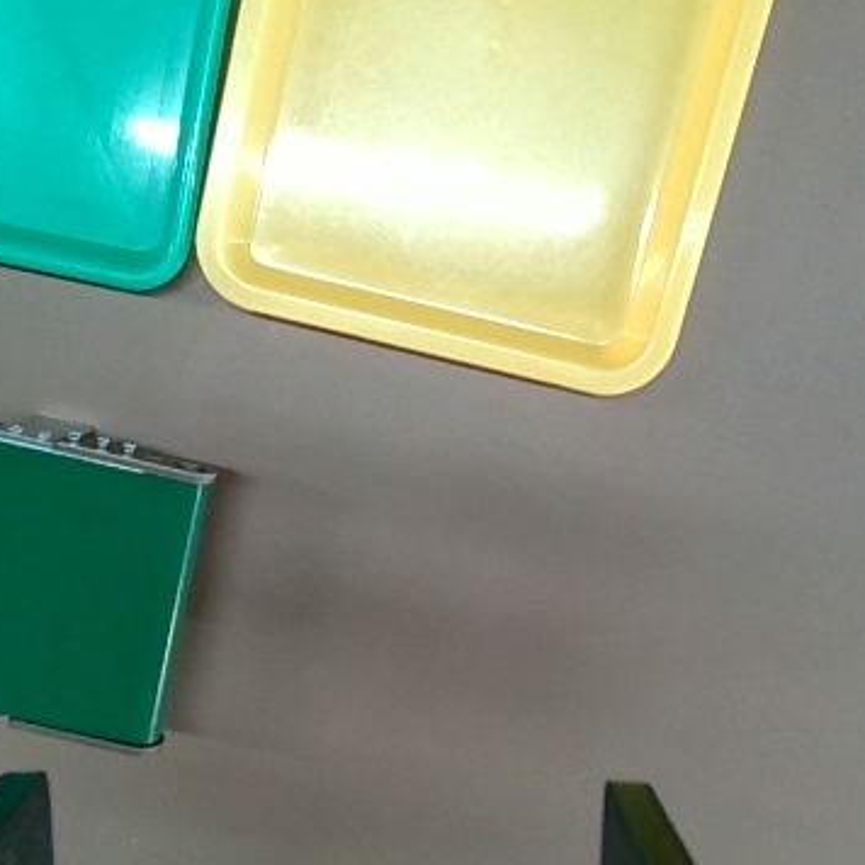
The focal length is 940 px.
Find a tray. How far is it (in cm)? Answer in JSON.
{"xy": [492, 69], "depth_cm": 51.0}
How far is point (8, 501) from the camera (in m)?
0.485
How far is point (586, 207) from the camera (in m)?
0.522
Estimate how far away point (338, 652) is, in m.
0.568
